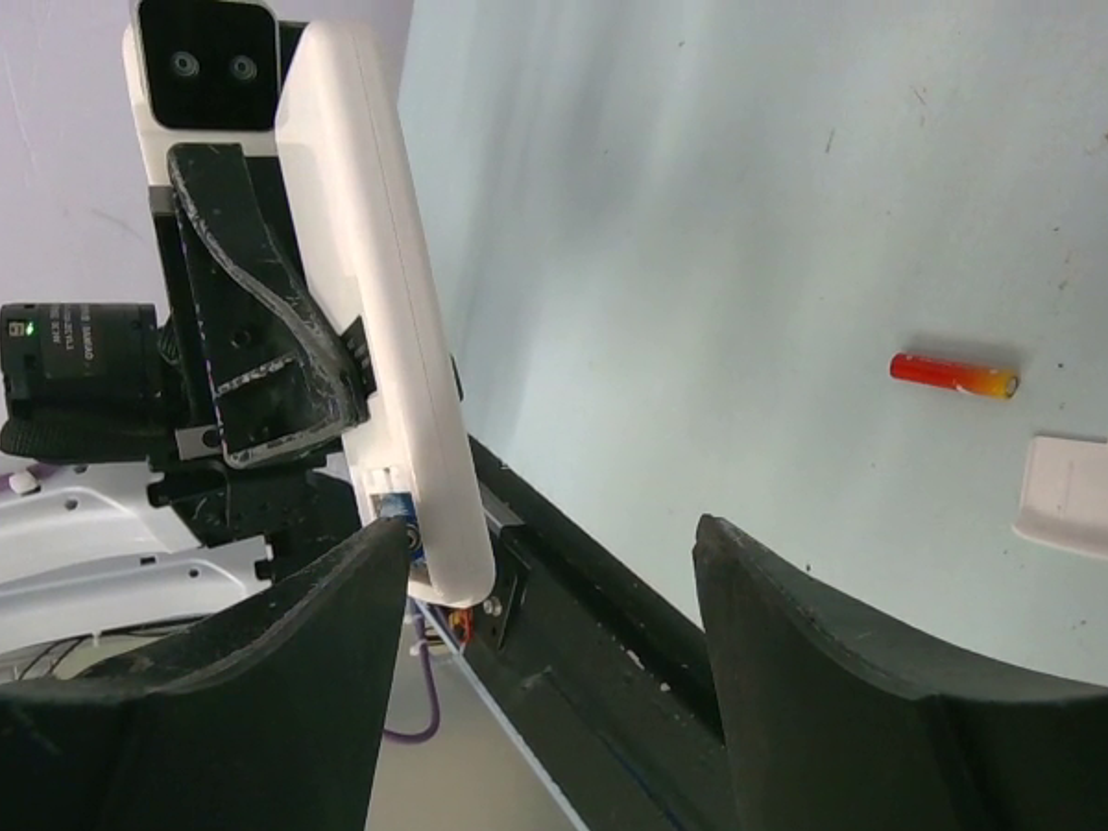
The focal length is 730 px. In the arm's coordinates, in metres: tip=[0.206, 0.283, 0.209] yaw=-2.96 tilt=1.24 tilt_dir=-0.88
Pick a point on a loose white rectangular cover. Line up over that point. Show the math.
Loose white rectangular cover: at (1084, 501)
Where the gripper would land: (983, 517)
Offset right in the image: about 0.031 m
Offset up in the image: about 0.005 m
Image right, in the arm's axes = (cos(yaw), sin(yaw)) = (cos(-2.96), sin(-2.96)) = (-0.984, -0.181)
Image up, in the arm's axes = (-sin(yaw), cos(yaw)) = (0.181, -0.984)
Move = offset right * image right + offset up * image up = 0.031 * (-0.984, -0.181) + 0.005 * (0.181, -0.984) = (-0.030, -0.011) m
Goal = tip + move = (0.206, 0.283) + (-0.030, -0.011) = (0.176, 0.272) m
Distance to move = sqrt((-0.030)^2 + (-0.011)^2) = 0.032 m
Lined up to begin with (within 0.02 m)? 0.032 >= 0.02, so no
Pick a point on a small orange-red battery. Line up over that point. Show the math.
Small orange-red battery: at (953, 375)
Where the gripper would land: (983, 517)
Offset right in the image: about -0.003 m
Offset up in the image: about 0.051 m
Image right, in the arm's axes = (cos(yaw), sin(yaw)) = (cos(-2.96), sin(-2.96)) = (-0.984, -0.181)
Image up, in the arm's axes = (-sin(yaw), cos(yaw)) = (0.181, -0.984)
Move = offset right * image right + offset up * image up = -0.003 * (-0.984, -0.181) + 0.051 * (0.181, -0.984) = (0.012, -0.050) m
Goal = tip + move = (0.206, 0.283) + (0.012, -0.050) = (0.218, 0.233) m
Distance to move = sqrt(0.012^2 + (-0.050)^2) = 0.051 m
Lined up to begin with (within 0.02 m)? 0.051 >= 0.02, so no
